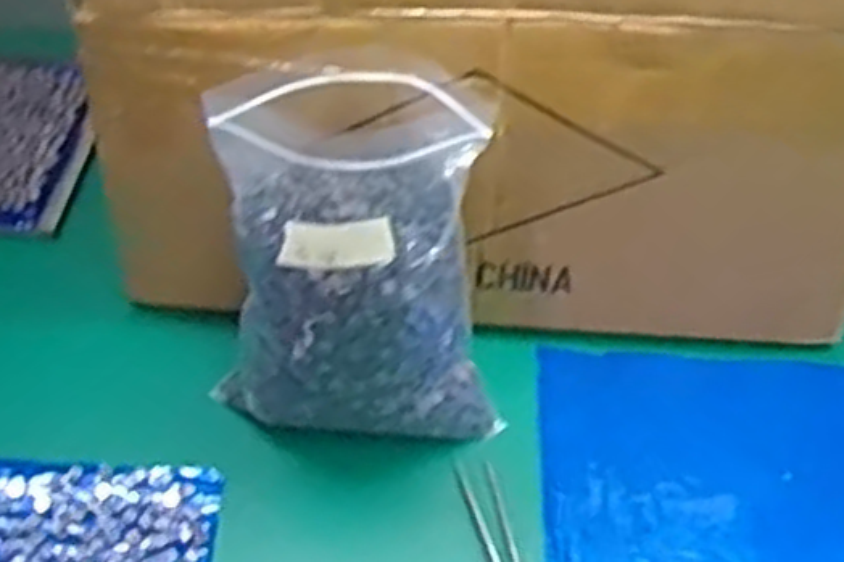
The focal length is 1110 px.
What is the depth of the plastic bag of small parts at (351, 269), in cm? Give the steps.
Edges: (351, 51), (351, 432)
Real span: about 17.8 cm
Span in pixels = 432 - 51 = 381 px
Distance from the camera = focal length * real span / span in pixels = 1110 * 17.8 / 381 = 51.9 cm
